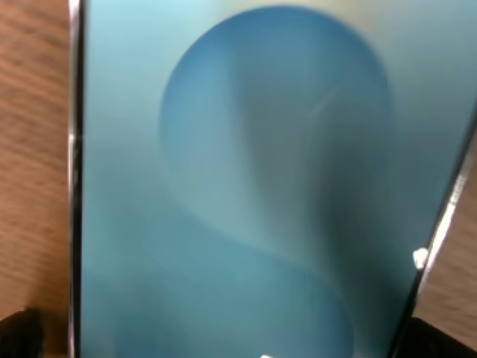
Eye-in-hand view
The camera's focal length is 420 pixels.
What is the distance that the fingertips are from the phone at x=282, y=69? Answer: Distance is 2.3 in.
